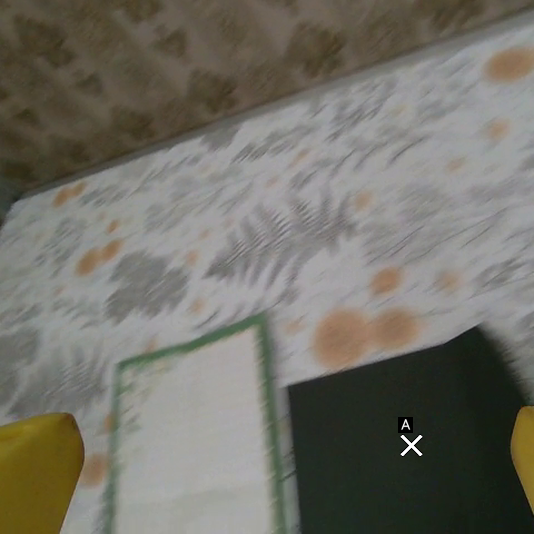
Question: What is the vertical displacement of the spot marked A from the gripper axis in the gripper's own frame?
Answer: down by 14.1 cm

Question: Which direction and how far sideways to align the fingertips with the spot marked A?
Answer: right by 7.3 cm

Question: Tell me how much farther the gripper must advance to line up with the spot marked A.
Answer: 12.5 cm

